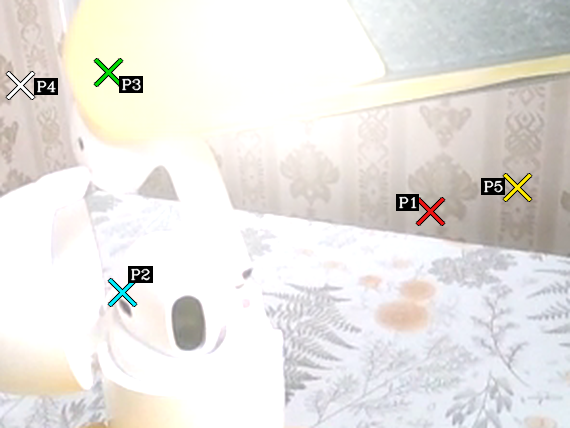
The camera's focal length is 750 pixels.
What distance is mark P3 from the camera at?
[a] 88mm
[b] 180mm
[a]
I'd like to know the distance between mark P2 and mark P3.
27mm
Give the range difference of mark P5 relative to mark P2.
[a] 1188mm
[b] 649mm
[b]
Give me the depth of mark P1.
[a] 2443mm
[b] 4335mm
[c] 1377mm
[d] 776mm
[d]
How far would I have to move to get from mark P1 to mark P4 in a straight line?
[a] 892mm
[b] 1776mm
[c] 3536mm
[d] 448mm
[d]
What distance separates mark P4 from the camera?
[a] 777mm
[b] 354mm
[a]
